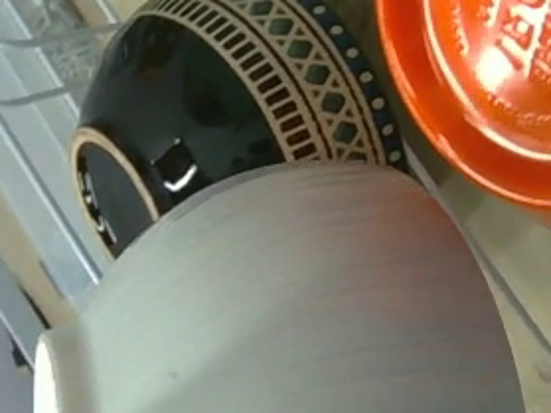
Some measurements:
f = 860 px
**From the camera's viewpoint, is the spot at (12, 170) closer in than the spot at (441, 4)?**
No.

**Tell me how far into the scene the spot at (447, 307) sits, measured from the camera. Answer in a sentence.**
I'd estimate 0.119m.

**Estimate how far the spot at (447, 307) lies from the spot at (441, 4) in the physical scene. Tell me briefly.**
About 0.041m apart.

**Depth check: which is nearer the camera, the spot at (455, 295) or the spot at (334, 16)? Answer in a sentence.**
I'd say the spot at (455, 295).

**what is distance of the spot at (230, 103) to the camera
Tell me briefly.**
Around 0.210m.

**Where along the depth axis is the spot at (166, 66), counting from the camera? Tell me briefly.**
About 0.219m.

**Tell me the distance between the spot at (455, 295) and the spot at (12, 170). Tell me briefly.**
About 0.422m apart.

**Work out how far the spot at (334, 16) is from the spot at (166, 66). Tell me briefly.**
Estimated: 0.044m.

